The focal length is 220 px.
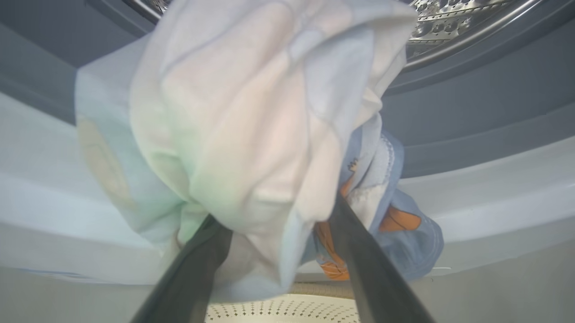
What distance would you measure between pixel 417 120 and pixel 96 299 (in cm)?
45.3

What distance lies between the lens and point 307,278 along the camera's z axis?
249 millimetres

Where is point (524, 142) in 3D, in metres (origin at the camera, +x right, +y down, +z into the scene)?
(0.114, -0.007, 0.102)

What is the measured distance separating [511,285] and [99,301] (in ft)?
2.242

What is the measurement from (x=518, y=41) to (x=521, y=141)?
54 mm

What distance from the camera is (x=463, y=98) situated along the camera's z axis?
0.120 meters

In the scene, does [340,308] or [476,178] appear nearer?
[476,178]

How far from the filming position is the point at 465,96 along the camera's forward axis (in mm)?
120

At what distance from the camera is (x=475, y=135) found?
0.112 metres

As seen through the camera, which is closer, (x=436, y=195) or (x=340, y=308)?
(x=436, y=195)

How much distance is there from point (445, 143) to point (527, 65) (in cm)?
5.3

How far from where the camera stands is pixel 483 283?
1.242ft

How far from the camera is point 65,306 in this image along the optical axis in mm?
288

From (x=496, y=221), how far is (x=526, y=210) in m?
0.020

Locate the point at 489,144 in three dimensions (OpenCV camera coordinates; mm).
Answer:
(103, -7, 109)

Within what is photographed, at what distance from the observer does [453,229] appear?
0.541ft

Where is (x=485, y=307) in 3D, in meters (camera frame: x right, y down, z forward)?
(0.334, 0.255, 0.353)

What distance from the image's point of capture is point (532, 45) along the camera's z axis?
0.103 meters

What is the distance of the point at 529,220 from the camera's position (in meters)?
0.148

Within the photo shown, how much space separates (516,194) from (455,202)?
3.8 cm
